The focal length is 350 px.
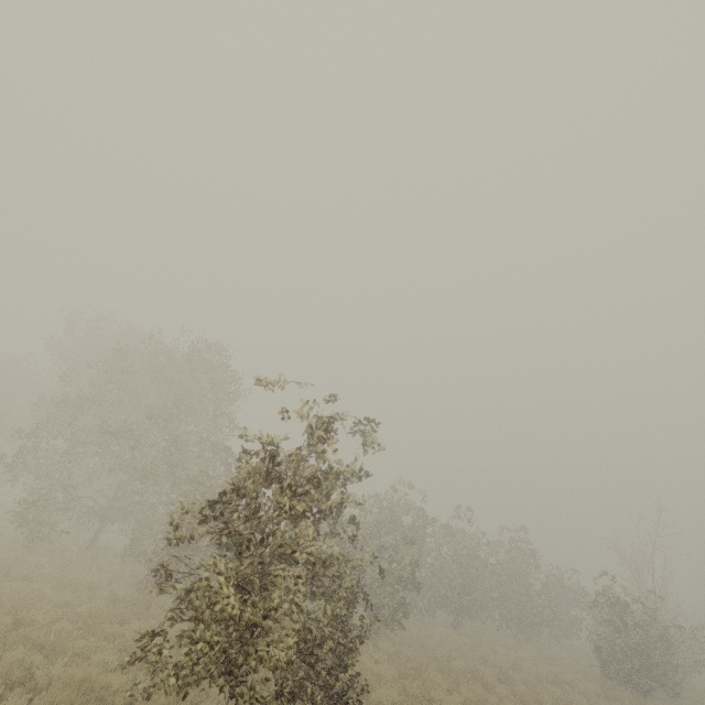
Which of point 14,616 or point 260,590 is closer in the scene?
point 260,590

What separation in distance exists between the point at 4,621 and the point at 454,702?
11815mm

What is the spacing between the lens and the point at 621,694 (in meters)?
14.9

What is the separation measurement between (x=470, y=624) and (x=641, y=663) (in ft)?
36.7

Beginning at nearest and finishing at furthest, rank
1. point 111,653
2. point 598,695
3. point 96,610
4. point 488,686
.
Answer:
1. point 111,653
2. point 96,610
3. point 488,686
4. point 598,695

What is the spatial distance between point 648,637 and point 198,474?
22.4 meters

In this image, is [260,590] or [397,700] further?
[397,700]

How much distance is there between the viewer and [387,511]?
2145cm

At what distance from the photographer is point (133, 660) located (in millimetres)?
5879

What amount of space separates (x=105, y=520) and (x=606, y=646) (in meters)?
26.2

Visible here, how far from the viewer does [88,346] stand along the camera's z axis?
27.5m

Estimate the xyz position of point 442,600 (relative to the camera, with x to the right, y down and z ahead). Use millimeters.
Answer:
(5444, 15063, 21375)

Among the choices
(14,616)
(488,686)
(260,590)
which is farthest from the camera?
(488,686)

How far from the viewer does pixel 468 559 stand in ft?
77.0

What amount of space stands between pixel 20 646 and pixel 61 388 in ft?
82.7

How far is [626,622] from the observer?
1711 centimetres

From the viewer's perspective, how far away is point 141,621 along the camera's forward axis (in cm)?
1073

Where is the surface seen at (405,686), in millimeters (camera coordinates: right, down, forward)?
(1648, 10314, 10875)

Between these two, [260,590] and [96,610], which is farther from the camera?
[96,610]

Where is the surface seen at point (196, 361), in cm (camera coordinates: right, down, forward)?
(-882, 53, 1995)

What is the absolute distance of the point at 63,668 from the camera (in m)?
6.88

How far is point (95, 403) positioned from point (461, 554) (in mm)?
22541

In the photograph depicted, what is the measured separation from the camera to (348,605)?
26.8 feet
